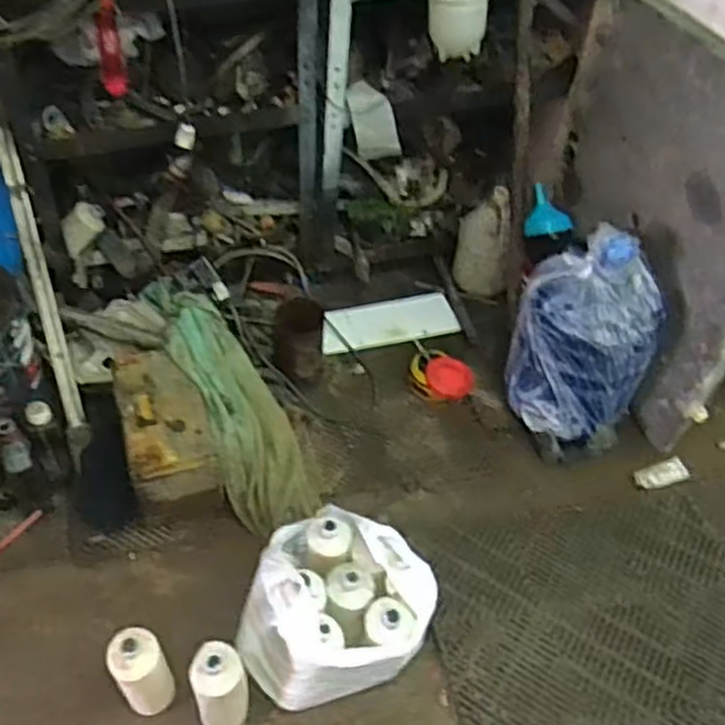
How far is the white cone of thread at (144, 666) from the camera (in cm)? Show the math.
Endpoints: (122, 629), (160, 713)
Physical size ~ 15.5 cm
Apparent size = sqrt((160 - 122)**2 + (713 - 629)**2) = 92 px
Focal length ~ 740 px
Distance from the camera = focal length * physical size / apparent size = 740 * 15.5 / 92 = 124.7 cm
